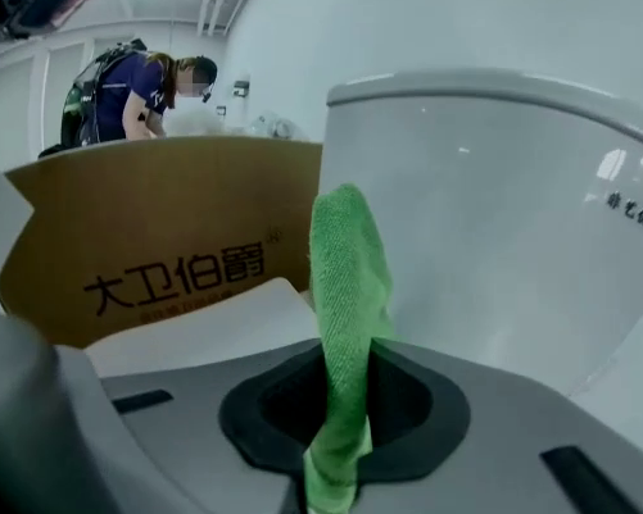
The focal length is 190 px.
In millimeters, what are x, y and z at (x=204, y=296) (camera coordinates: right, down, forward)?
(-225, 77, 351)

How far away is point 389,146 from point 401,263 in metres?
0.112

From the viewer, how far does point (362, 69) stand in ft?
1.145

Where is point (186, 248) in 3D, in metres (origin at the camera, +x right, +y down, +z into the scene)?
(-0.226, -0.013, 0.299)

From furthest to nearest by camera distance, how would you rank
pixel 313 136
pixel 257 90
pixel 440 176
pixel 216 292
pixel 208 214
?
pixel 257 90 > pixel 313 136 > pixel 216 292 > pixel 208 214 > pixel 440 176

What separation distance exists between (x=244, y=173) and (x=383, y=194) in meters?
0.232

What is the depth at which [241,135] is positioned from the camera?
10.21 inches

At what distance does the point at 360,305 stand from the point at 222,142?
0.299 m

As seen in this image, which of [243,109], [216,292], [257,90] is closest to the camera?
[216,292]

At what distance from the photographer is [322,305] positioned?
0.096 metres

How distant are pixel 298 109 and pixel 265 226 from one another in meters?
0.553

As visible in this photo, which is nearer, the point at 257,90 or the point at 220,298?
the point at 220,298

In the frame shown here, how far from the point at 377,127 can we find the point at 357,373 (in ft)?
0.655

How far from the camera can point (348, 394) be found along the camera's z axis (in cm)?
8.5

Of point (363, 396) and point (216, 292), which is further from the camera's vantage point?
point (216, 292)

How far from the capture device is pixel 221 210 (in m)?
0.305

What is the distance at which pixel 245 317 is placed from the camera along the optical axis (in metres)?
0.243

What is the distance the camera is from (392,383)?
0.236 ft

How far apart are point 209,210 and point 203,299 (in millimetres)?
171

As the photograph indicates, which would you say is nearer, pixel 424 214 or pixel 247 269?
pixel 424 214

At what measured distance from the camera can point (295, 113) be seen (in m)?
0.636

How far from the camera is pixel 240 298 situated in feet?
0.894

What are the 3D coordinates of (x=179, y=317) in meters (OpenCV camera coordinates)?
(-0.199, 0.084, 0.240)
